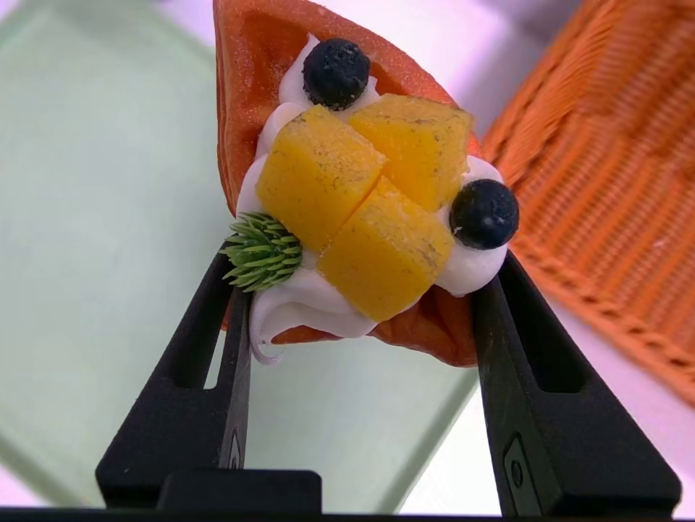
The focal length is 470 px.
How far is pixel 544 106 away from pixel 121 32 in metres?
0.283

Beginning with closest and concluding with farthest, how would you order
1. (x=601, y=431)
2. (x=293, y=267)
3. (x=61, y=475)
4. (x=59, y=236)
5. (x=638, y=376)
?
(x=601, y=431), (x=293, y=267), (x=61, y=475), (x=59, y=236), (x=638, y=376)

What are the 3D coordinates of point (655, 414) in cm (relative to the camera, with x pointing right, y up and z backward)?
(19.5, -9.7, -30.9)

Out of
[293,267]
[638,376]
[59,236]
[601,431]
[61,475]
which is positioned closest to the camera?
[601,431]

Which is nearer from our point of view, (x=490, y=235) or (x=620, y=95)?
(x=490, y=235)

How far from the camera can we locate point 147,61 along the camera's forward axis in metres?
0.312

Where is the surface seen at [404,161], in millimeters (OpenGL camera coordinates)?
(12, 20, -98)

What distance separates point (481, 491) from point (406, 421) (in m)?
0.059

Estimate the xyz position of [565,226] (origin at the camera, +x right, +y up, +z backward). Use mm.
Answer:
(144, 23, -321)

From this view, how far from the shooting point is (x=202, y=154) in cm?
30.3

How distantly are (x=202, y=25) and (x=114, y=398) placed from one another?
0.256m

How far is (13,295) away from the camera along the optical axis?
0.267 metres

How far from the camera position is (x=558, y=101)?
12.12 inches

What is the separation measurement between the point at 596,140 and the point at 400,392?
22.3 cm

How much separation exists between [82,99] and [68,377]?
0.589 ft

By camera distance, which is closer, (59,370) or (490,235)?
(490,235)

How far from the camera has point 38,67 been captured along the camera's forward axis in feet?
0.985

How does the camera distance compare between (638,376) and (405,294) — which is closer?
(405,294)

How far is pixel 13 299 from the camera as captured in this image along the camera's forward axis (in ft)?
0.873

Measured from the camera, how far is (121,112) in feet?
0.990

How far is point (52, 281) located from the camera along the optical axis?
10.69 inches

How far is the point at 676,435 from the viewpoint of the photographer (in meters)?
0.307

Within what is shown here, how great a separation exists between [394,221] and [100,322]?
0.787 ft
